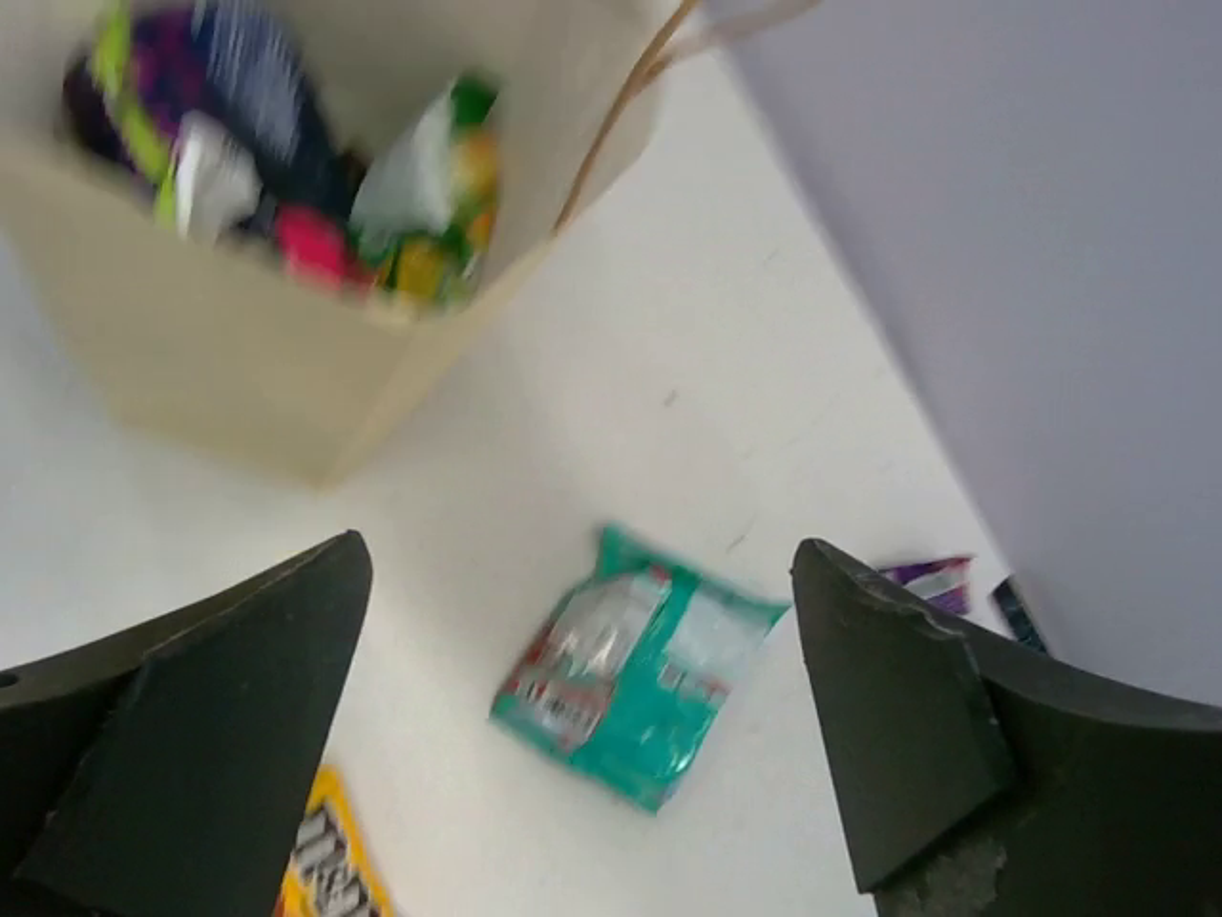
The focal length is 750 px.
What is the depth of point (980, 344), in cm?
58.0
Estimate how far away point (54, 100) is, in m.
0.256
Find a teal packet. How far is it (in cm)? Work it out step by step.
Position in the image: (621, 686)
Endpoints: (570, 767), (693, 567)
Apparent span = √((693 - 570)² + (767 - 567)²) = 235 px
Real span ≈ 14.3 cm
Depth = focal length × real span / apparent span = 750 × 14.3 / 235 = 45.6 cm
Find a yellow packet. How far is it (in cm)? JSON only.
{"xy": [333, 879], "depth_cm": 36.8}
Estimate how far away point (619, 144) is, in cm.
25.9
